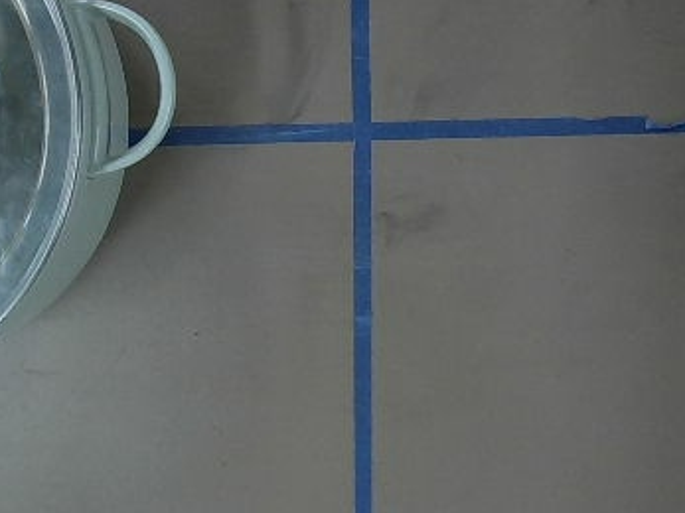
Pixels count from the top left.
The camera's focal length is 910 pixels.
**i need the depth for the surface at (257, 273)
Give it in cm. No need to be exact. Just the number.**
50

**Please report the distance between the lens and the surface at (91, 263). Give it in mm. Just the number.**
487

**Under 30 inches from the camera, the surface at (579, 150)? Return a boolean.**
True

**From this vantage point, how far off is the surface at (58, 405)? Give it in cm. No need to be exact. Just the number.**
50

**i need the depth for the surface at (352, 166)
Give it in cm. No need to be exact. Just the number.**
49

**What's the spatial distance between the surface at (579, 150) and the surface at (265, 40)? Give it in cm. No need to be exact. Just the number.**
18

